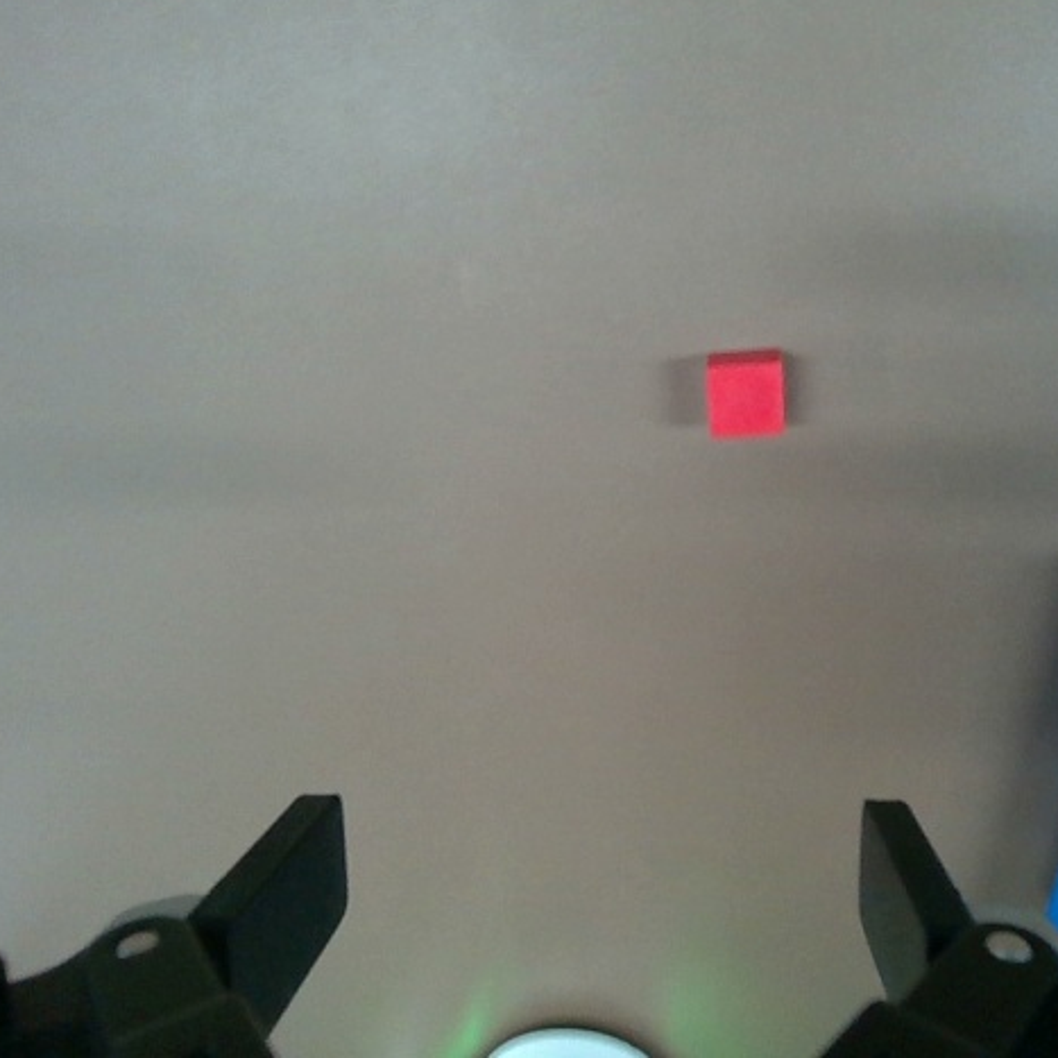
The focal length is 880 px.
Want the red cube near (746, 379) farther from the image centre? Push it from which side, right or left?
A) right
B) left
B
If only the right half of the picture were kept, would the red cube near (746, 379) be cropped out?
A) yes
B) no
B
